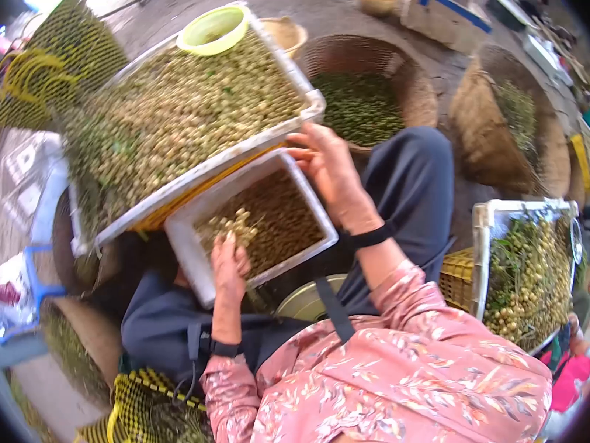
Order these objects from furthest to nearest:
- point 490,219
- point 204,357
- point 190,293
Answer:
point 190,293, point 490,219, point 204,357

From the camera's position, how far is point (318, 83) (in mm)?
768

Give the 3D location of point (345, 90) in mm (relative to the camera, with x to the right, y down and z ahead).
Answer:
(205, -520, 778)

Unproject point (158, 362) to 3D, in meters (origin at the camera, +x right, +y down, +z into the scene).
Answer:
(-0.268, 0.282, 0.323)

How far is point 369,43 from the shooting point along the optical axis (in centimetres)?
67.9

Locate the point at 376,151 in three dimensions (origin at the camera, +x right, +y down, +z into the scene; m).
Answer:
(0.150, -0.129, 0.385)

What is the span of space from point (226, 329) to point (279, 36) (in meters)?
1.051

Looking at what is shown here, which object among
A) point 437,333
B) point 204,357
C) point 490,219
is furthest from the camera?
point 490,219

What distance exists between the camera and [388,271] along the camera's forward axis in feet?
1.056

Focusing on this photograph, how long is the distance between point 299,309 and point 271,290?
0.315m

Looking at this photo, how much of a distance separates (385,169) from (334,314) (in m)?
0.273

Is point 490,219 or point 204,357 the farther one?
point 490,219

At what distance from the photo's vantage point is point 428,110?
666 mm

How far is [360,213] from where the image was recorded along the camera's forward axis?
0.321 m

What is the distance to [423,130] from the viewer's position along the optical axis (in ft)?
1.036

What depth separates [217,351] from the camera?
32.4 cm

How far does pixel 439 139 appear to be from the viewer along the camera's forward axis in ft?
1.037

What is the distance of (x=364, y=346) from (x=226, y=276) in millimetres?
247

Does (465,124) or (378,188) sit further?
(465,124)

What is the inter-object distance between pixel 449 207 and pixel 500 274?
0.317 meters

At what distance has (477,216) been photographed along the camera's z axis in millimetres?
447

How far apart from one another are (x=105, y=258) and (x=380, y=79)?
51.67 inches
